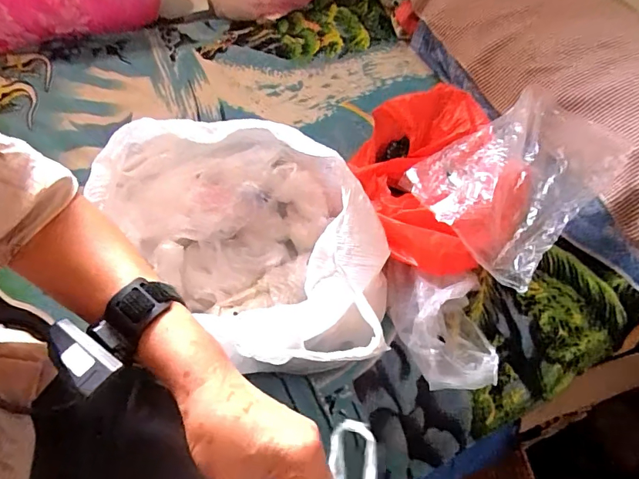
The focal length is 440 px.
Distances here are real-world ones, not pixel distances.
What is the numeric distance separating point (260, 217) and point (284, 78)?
32.9 cm

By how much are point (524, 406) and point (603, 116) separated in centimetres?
42.3

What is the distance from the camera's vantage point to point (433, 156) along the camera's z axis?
2.031ft

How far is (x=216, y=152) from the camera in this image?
0.598 m

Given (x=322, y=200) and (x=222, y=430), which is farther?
(x=322, y=200)

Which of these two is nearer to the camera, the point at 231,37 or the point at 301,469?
the point at 301,469

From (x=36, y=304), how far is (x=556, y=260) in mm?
712

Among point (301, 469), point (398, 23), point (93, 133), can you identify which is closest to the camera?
point (301, 469)

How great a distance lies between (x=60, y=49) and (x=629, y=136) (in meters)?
0.940

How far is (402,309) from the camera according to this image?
1.898ft

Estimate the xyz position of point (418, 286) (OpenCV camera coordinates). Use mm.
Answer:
(126, 59, 566)

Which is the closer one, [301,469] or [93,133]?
[301,469]

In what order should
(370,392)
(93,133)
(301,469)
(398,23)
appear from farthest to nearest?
(398,23), (93,133), (370,392), (301,469)

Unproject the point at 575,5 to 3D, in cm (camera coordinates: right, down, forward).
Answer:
(42.0, -38.6, 71.3)

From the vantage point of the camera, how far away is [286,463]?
0.964 ft

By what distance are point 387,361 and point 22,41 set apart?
2.644ft

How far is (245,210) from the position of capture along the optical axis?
0.601 meters

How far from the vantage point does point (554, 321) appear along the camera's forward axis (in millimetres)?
610

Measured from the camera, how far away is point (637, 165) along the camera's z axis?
61.7 cm

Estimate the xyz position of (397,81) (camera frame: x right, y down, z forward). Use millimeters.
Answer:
(147, -299, 823)

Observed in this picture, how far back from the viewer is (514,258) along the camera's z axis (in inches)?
21.65

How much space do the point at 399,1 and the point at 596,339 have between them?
66.5cm

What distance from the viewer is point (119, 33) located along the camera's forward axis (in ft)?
2.604
